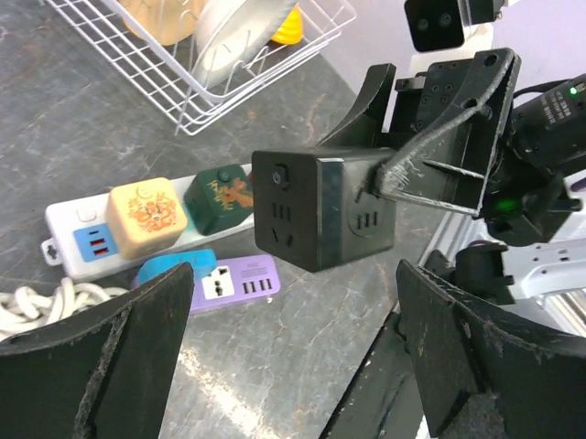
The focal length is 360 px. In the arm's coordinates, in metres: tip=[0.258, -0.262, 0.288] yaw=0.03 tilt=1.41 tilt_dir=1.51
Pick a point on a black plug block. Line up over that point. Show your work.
Black plug block: at (320, 219)
Going straight down, the gripper lands at: (164, 355)
Error right in the picture ≈ 0.015 m
Error up in the picture ≈ 0.027 m
Picture right, in the arm's axes = (cos(yaw), sin(yaw)) = (cos(0.03), sin(0.03)) = (1.000, 0.030)
Picture up, in the arm's axes = (-sin(yaw), cos(yaw)) = (-0.030, 1.000)
Move = error right × picture right + error up × picture up = 0.015 × (1.000, 0.030) + 0.027 × (-0.030, 1.000) = (0.014, 0.027) m
New position = tip + move = (0.258, -0.262) + (0.014, 0.027) = (0.272, -0.235) m
Distance to move = √(0.014² + 0.027²) = 0.030 m
Already lined up (within 0.02 m)? 0.030 ≥ 0.02, so no
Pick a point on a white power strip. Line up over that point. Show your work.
White power strip: at (66, 217)
Going straight down, the gripper lands at: (164, 355)
Error right in the picture ≈ -0.117 m
Error up in the picture ≈ 0.113 m
Picture right, in the arm's axes = (cos(yaw), sin(yaw)) = (cos(0.03), sin(0.03)) = (1.000, 0.030)
Picture up, in the arm's axes = (-sin(yaw), cos(yaw)) = (-0.030, 1.000)
Move = error right × picture right + error up × picture up = -0.117 × (1.000, 0.030) + 0.113 × (-0.030, 1.000) = (-0.120, 0.109) m
New position = tip + move = (0.258, -0.262) + (-0.120, 0.109) = (0.138, -0.153) m
Distance to move = √((-0.120)² + 0.109²) = 0.162 m
Already lined up (within 0.02 m)? 0.162 ≥ 0.02, so no
